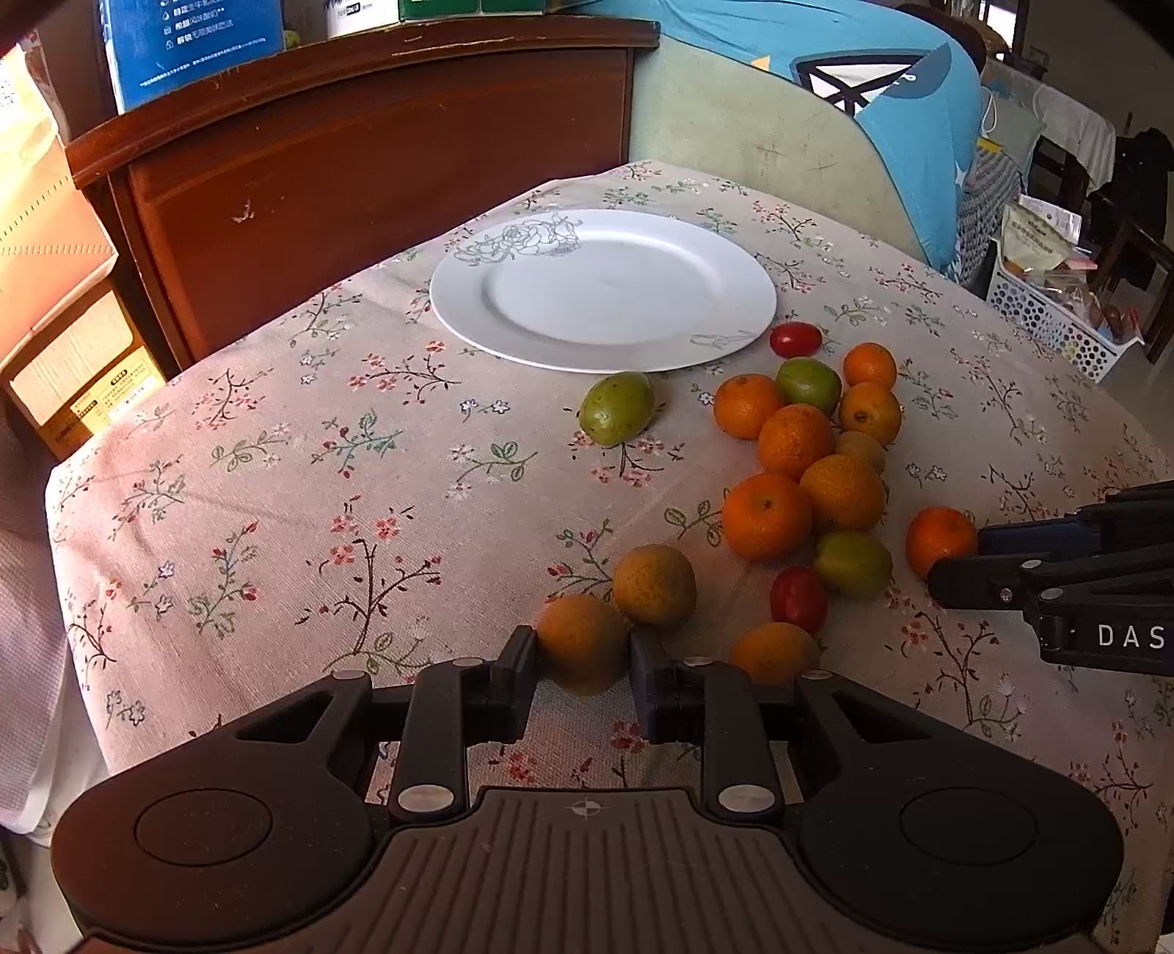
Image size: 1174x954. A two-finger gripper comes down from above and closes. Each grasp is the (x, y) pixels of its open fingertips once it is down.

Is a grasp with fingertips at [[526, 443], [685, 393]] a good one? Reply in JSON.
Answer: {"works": true}

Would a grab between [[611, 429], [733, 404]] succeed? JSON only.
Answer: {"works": false, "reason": "finger_hits_object"}

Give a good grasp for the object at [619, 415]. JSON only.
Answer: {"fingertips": [[556, 437], [671, 407]]}

